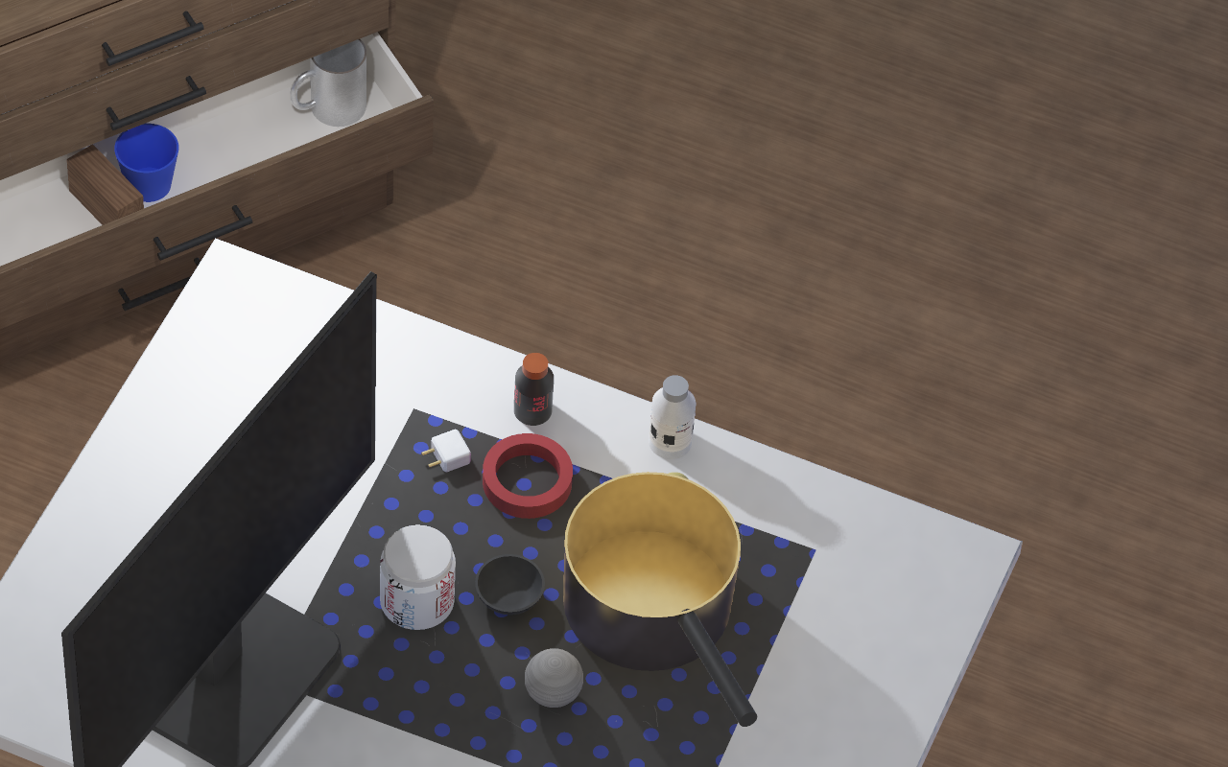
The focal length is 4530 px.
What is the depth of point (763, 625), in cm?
520.9
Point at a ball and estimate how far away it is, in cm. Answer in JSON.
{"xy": [554, 678], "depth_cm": 508.0}
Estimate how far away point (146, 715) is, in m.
4.936
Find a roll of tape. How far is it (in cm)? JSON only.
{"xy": [524, 502], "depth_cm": 526.6}
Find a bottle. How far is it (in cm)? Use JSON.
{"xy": [672, 419], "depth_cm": 528.0}
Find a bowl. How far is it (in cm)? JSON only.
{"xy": [509, 584], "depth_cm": 522.2}
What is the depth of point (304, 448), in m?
4.979
